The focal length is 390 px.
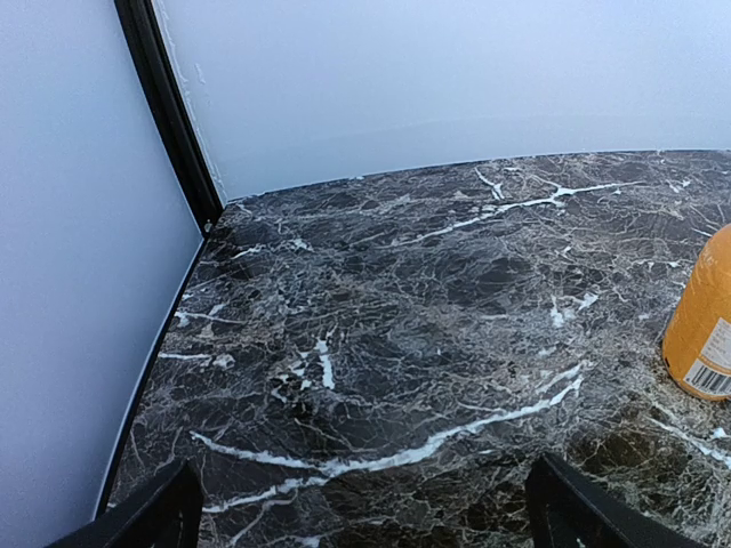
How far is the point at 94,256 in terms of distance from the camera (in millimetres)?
261

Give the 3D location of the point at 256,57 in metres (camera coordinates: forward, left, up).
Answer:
(0.366, 0.106, 0.232)

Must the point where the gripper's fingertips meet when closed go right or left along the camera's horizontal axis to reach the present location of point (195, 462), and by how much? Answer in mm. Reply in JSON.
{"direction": "left", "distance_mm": 92}

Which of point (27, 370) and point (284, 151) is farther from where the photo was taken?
point (284, 151)

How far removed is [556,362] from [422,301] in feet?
0.318

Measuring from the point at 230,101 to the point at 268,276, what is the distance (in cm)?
22.6

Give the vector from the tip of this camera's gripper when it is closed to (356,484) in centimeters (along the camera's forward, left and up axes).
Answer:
(7.8, 0.2, -4.7)

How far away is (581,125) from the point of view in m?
0.398

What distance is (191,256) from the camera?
41.1cm

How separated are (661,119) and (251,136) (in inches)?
20.74

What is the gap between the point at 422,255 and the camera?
29.8cm

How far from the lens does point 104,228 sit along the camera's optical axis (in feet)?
0.909

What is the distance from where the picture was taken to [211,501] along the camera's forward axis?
0.562 ft

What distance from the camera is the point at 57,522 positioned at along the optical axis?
163 millimetres

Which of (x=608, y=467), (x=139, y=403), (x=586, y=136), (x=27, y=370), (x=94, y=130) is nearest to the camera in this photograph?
(x=608, y=467)

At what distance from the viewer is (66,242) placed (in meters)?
0.231

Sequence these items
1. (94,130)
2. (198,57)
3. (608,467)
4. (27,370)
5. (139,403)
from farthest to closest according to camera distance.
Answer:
1. (198,57)
2. (94,130)
3. (139,403)
4. (27,370)
5. (608,467)

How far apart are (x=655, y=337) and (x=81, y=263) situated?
40.0cm

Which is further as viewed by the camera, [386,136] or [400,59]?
[386,136]

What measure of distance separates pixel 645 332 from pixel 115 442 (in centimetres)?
37.8

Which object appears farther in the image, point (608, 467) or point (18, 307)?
point (18, 307)

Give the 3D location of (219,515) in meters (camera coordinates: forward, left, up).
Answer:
(0.165, 0.069, -0.122)

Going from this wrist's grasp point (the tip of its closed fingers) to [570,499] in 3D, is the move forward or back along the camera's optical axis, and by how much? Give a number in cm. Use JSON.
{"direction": "back", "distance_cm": 2.4}

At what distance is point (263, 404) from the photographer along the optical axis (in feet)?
0.708

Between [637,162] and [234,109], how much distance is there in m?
0.468

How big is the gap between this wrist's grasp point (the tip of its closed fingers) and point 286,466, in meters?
0.109

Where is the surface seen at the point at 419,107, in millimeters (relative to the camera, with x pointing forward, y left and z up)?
(402, -70, 184)
